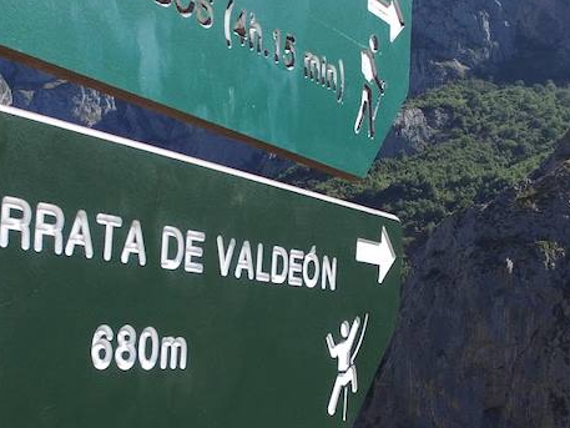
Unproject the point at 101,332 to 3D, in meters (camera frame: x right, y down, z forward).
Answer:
(-0.31, 0.20, 1.59)

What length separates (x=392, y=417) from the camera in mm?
58120

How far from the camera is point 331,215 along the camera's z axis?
7.48 ft

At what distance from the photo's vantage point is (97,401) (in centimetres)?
158

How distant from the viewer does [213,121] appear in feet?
6.33

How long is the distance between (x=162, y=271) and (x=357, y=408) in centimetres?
94

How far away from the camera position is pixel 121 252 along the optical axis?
5.38 feet

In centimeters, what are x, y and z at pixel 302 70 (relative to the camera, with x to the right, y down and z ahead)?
(4, -34, 227)

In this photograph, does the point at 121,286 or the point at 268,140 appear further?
the point at 268,140

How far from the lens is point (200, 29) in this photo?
1.92 m

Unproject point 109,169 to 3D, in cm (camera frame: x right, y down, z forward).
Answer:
(-30, -7, 161)

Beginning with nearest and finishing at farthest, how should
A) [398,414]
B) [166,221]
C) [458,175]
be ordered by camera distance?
[166,221]
[398,414]
[458,175]

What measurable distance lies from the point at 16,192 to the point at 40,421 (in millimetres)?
358

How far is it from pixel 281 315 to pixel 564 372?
176 feet

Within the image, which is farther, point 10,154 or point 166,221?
point 166,221

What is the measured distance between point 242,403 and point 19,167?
2.52ft

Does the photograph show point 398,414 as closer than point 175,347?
No

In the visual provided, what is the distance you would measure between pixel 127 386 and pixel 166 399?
118 mm

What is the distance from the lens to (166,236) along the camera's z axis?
1737mm

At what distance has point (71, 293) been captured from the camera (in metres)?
1.53

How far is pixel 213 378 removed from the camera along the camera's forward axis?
187 centimetres

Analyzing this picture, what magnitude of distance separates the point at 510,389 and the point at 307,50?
2182 inches

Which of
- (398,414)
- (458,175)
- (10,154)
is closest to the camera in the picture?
(10,154)
